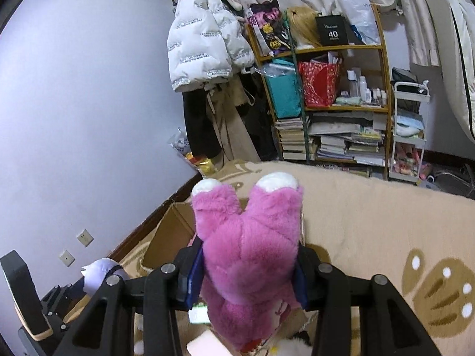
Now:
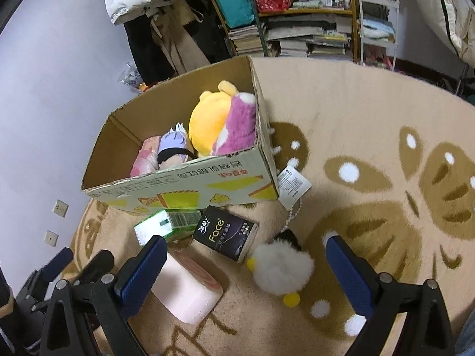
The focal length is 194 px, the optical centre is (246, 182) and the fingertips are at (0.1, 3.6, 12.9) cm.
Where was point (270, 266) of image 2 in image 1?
[286, 353]
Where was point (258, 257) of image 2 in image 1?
[279, 346]
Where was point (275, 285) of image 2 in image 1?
out of view
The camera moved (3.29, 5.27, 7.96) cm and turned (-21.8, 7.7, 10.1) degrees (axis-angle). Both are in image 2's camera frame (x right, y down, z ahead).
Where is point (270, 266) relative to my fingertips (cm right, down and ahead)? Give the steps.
Same point in image 1: (286, 353)
Lens distortion: too large to triangulate
Depth ≈ 15.7 cm
Right of the camera ≈ 2.1 cm
Down from the camera ≈ 7.3 cm
From the fingertips = (right, down, depth) − fingertips = (2.1, 7.3, 15.7) − (0.1, 3.6, 12.9) = (2.0, 3.7, 2.8) cm
If I closed now, would that point be between the fingertips? no
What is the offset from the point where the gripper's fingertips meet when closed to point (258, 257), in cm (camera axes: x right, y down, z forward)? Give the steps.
Same point in image 1: (279, 346)
Lens distortion: too large to triangulate
Depth ≈ 16.4 cm
Right of the camera ≈ 1.1 cm
Down from the camera ≈ 6.7 cm
From the fingertips = (right, down, depth) − fingertips = (1.1, 6.7, 16.4) − (0.1, 3.6, 12.9) = (1.0, 3.1, 3.5) cm
If I closed now, would that point be between the fingertips? no
